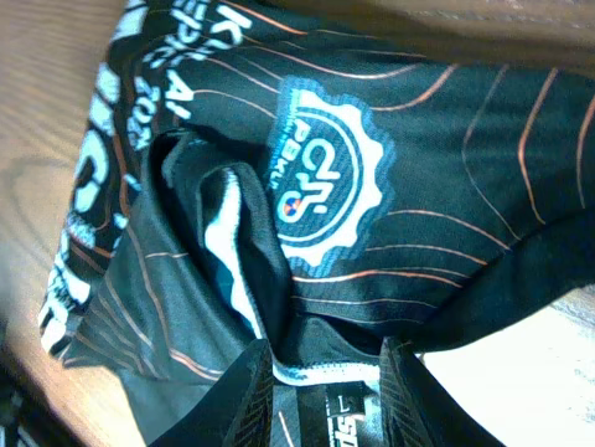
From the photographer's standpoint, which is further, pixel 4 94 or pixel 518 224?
pixel 4 94

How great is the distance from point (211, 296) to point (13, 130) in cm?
26.4

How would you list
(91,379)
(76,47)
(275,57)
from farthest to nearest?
(91,379), (76,47), (275,57)

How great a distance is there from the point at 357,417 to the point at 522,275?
0.231ft

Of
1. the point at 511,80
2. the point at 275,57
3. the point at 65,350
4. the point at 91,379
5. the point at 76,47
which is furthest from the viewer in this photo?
the point at 91,379

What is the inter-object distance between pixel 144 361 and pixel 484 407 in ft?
0.444

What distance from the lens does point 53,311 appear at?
21.7 centimetres

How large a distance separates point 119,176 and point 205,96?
0.063 m

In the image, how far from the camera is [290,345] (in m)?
0.134

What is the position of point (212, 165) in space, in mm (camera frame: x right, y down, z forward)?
(-26, -18, 127)

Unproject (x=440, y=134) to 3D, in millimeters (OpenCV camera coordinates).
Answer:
(39, -24, 106)

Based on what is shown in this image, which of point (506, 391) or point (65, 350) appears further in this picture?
point (65, 350)

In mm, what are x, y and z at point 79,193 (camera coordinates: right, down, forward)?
(-100, -14, 192)

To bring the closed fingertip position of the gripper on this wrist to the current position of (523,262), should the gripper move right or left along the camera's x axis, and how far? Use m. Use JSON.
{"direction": "right", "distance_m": 0.057}

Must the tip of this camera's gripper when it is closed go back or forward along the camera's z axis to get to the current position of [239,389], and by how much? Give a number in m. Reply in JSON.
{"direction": "back", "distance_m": 0.025}

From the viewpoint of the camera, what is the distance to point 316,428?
5.55 inches

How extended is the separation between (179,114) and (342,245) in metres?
0.071

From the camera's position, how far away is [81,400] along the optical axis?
299 mm

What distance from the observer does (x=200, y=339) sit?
14.5 centimetres

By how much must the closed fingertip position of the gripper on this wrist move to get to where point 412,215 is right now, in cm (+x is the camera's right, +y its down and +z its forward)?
(2.7, -3.7, 2.0)

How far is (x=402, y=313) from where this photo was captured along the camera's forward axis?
12.4 centimetres

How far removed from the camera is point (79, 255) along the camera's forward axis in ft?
0.658

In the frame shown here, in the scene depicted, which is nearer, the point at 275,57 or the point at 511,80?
the point at 511,80

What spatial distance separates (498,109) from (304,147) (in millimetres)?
54

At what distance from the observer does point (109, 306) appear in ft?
0.572

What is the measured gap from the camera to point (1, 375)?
36.5cm

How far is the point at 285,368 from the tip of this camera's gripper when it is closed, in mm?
38
